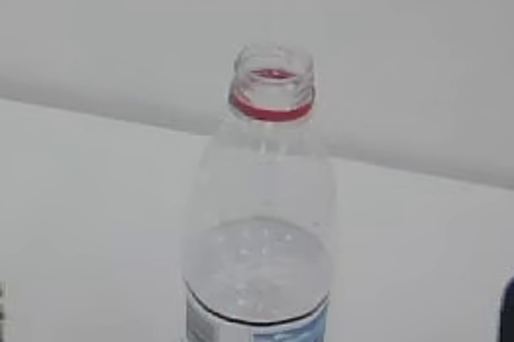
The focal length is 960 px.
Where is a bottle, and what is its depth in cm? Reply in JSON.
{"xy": [257, 270], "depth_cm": 36.9}
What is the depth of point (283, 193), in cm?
35.7
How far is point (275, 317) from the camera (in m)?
0.37
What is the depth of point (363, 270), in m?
0.58
